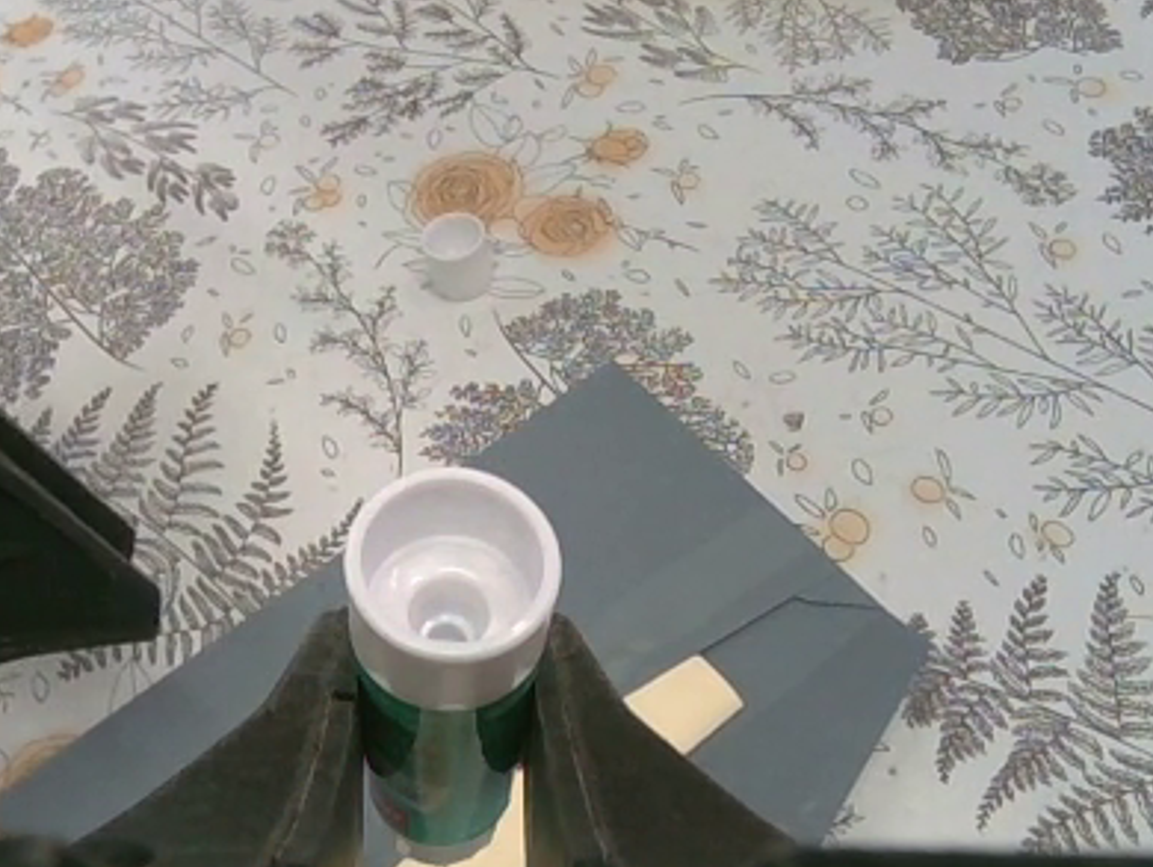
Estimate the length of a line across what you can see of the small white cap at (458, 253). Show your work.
Physical size ~ 2.7 cm
Edge pixels: (458, 214), (458, 300)
Apparent size = 300 - 214 = 86 px
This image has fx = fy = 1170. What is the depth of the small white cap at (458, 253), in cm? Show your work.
Depth = focal length * physical size / apparent size = 1170 * 2.7 / 86 = 36.7 cm
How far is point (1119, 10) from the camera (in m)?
0.396
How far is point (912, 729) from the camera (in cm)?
28.3
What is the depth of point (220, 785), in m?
0.091
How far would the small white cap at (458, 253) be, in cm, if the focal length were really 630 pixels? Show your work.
Depth = focal length * physical size / apparent size = 630 * 2.7 / 86 = 19.8 cm
